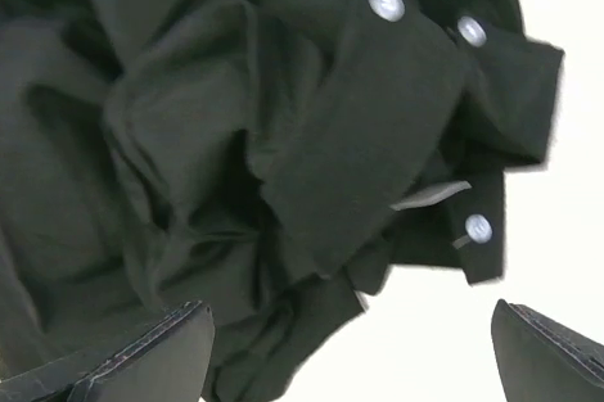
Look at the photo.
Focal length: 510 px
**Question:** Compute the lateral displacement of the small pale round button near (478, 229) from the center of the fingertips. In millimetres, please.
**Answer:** right: 61 mm

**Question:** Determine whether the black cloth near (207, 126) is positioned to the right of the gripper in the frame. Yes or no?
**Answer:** no

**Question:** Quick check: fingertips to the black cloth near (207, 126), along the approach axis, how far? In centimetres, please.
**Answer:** 8.5 cm

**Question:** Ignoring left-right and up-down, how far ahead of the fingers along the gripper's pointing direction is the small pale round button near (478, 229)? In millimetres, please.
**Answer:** 72 mm

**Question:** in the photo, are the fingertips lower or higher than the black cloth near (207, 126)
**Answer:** lower

